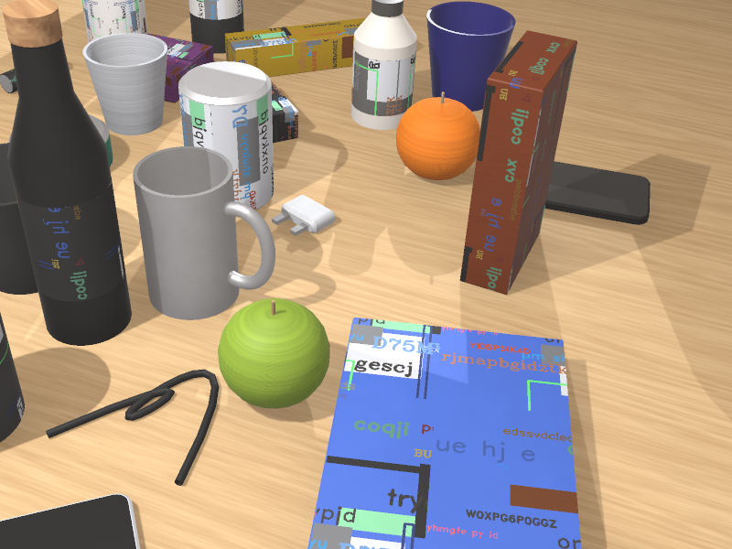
Q1. Distance from the cup seen at <131, 85> to the mug seen at <194, 232>, in millimetres?
A1. 277

Q2. How far off is the mug seen at <194, 232> from whoever took this picture, in millimetres?
A2. 609

Q3. For this image, determine the depth of the cup seen at <131, 85>. Give it in millimetres.
A3. 823

Q4. i need the depth for pixel <273, 98>
Give it in millimetres.
A4. 870

Q5. Not the pixel distance, the real one: how far is the can seen at <232, 123> from pixel <22, 349>, in millimetres?
A5. 232

